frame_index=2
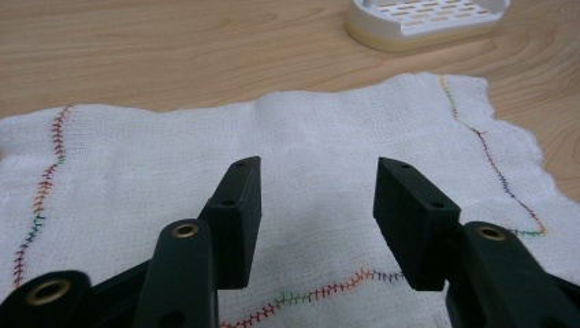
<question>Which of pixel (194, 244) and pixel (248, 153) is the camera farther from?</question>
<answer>pixel (248, 153)</answer>
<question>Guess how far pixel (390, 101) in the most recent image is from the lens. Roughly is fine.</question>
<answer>0.18 m</answer>
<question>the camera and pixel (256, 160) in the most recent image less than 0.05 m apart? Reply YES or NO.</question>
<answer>NO</answer>
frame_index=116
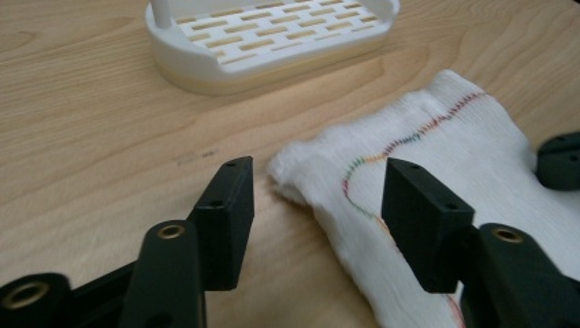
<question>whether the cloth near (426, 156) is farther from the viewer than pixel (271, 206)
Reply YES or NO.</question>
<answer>YES</answer>
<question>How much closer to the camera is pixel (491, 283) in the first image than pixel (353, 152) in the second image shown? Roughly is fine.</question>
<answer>0.09 m</answer>
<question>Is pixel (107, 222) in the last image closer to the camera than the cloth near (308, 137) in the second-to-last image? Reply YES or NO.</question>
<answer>YES</answer>
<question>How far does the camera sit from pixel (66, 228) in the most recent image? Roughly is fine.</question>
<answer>0.11 m</answer>
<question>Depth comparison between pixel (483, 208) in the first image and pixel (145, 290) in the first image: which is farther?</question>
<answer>pixel (483, 208) in the first image</answer>
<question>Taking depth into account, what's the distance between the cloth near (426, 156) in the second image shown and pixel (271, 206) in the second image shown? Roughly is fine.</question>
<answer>0.08 m</answer>
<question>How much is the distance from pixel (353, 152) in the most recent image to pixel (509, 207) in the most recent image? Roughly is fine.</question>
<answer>0.08 m</answer>
